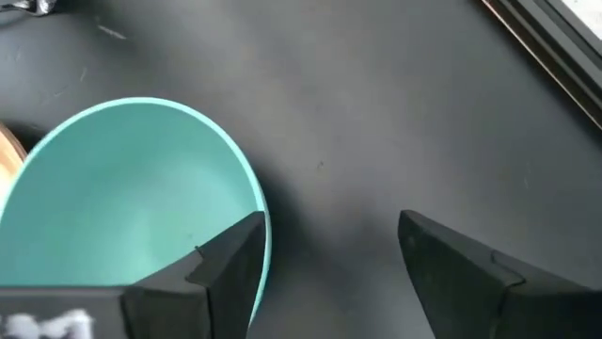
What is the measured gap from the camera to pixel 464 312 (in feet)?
0.23

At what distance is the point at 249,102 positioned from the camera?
226mm

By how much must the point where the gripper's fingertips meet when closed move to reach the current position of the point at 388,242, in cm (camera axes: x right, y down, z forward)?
(4.6, 2.8, 9.0)

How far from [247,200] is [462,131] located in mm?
152

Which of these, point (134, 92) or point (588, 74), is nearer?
point (588, 74)

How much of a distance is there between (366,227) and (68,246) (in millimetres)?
189

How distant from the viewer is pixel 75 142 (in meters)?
0.17

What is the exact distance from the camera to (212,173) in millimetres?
215

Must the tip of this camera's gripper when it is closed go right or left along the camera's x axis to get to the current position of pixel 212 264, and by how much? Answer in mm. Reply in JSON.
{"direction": "left", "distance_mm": 30}

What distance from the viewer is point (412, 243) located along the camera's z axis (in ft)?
0.31

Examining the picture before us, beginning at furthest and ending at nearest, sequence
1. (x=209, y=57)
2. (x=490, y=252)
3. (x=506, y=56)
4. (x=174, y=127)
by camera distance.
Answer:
1. (x=209, y=57)
2. (x=506, y=56)
3. (x=174, y=127)
4. (x=490, y=252)

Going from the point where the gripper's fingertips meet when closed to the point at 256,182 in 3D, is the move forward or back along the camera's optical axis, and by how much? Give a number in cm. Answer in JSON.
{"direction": "forward", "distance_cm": 3.6}

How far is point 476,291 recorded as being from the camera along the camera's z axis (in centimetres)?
6.5

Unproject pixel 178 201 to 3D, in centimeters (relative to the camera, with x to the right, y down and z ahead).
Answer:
(-9.0, 2.2, 22.0)

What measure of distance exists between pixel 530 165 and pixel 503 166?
0.054ft

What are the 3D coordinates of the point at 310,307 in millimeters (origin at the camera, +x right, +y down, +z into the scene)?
(6, 90, 199)

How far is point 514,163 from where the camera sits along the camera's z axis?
19.6 centimetres

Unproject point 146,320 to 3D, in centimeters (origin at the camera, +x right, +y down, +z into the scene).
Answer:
(-2.0, 1.9, 3.9)

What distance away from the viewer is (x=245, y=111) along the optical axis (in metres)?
0.23

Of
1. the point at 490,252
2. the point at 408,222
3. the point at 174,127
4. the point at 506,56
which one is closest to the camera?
the point at 490,252

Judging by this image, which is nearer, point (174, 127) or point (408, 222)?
point (408, 222)

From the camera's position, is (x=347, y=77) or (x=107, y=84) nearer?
(x=347, y=77)

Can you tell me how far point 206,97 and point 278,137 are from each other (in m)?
0.07

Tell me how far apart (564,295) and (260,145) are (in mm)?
192

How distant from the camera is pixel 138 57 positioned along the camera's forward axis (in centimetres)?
24.5

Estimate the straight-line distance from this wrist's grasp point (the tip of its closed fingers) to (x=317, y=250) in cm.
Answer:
10.2

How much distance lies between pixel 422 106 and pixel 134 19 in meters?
0.24
